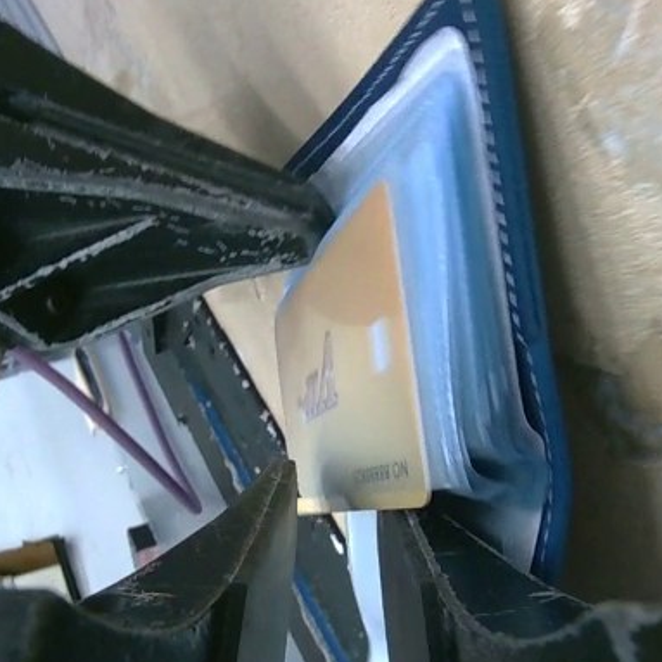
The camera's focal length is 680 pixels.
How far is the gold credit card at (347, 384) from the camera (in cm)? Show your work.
Actual span ≈ 5.3 cm
Edge pixels: (329, 242), (364, 508)
Span in the image = √((364 − 329)² + (508 − 242)²) = 268 px
Depth = focal length × actual span ÷ span in the image = 680 × 5.3 ÷ 268 = 13.4 cm
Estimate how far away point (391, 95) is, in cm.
12.4
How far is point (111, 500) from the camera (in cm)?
255.5
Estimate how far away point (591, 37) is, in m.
0.091
